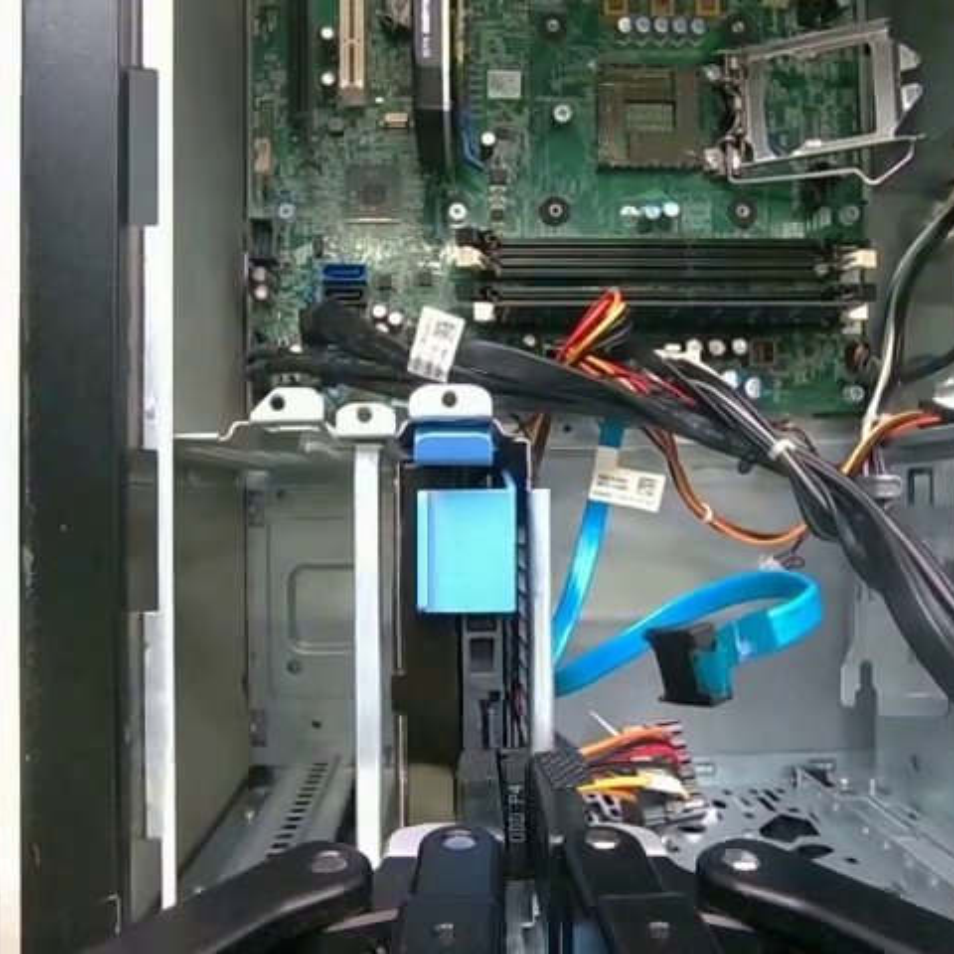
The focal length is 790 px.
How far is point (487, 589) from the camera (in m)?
0.167
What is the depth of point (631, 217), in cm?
31.2
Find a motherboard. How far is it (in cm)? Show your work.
Position in the image: (485, 159)
Edge pixels: (249, 207), (863, 207)
Apparent size = 863 - 249 = 614 px
Real size ≈ 24.3 cm
Distance = focal length * real size / apparent size = 790 * 24.3 / 614 = 31.3 cm
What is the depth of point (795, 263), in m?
0.306
